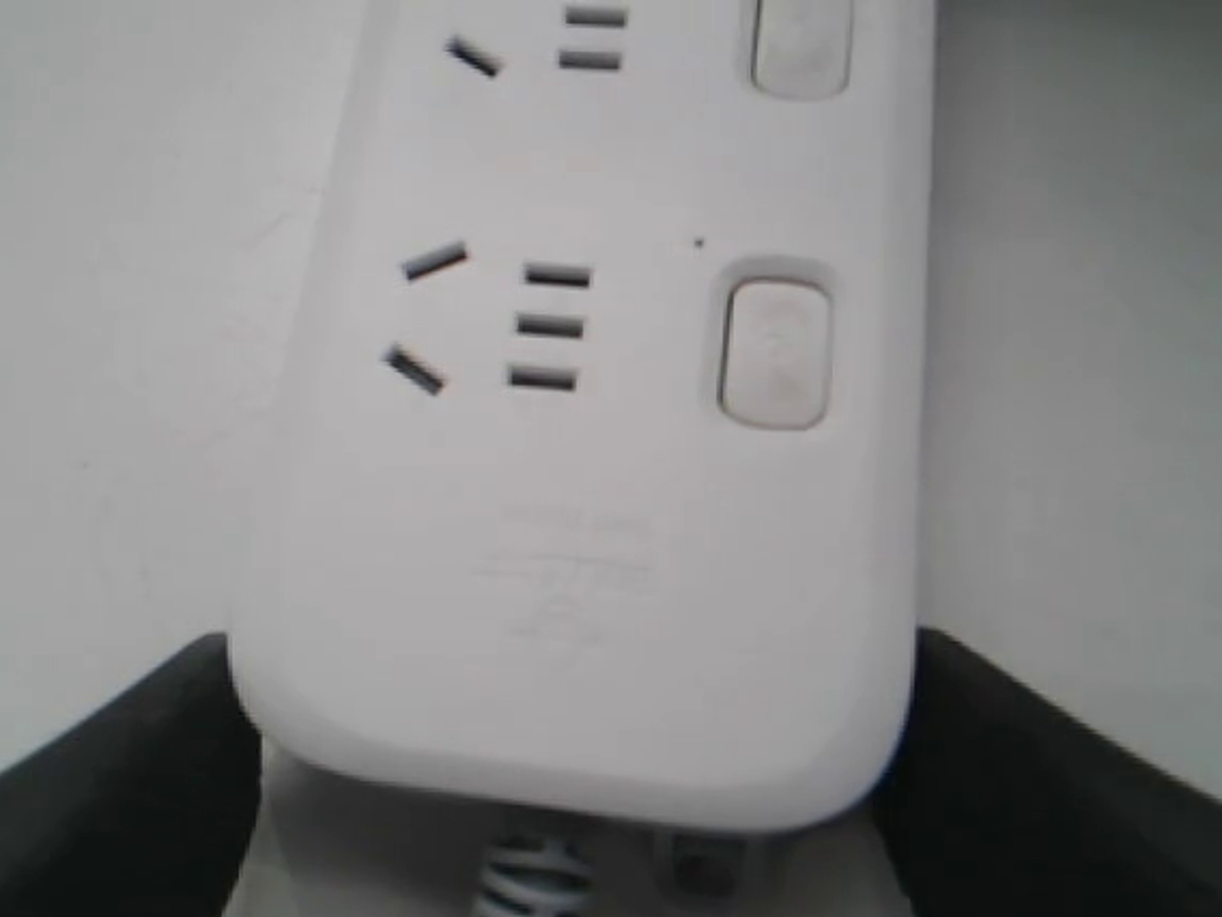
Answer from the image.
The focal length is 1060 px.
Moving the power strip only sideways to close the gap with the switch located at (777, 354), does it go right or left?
Right
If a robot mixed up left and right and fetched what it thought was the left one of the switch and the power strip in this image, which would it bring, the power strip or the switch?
The switch
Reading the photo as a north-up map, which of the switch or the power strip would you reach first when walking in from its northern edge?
The switch
